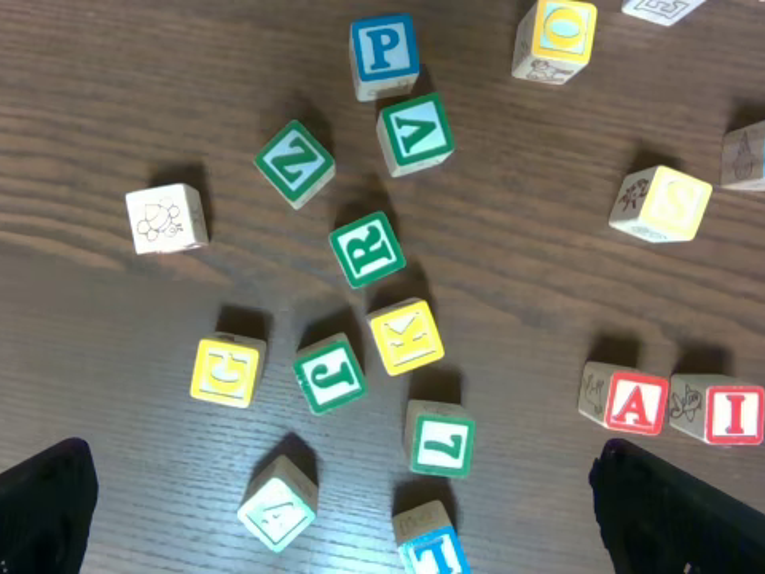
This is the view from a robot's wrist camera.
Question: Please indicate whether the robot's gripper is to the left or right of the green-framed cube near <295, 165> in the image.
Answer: Right.

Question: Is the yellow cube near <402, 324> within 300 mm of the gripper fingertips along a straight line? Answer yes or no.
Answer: Yes.

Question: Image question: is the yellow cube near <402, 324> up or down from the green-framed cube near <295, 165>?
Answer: Down.

